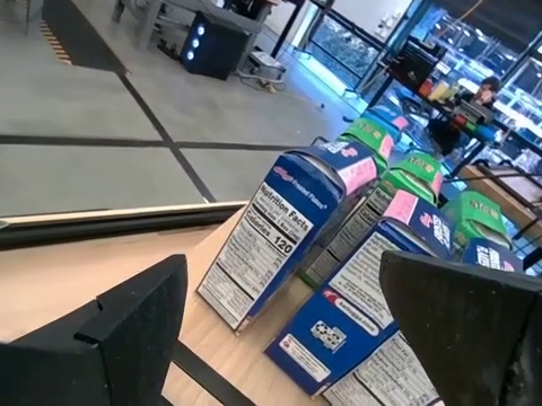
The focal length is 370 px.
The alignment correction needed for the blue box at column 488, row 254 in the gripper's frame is 12.0 centimeters to the right and 3.7 centimeters down.
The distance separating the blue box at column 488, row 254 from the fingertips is 15.0 centimeters.
